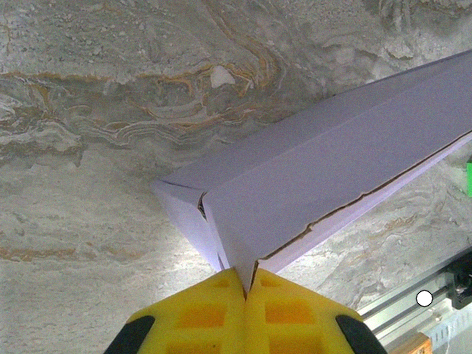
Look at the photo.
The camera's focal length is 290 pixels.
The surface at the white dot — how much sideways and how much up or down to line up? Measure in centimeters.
right: 24.7; down: 24.3
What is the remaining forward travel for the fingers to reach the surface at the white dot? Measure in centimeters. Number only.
21.4
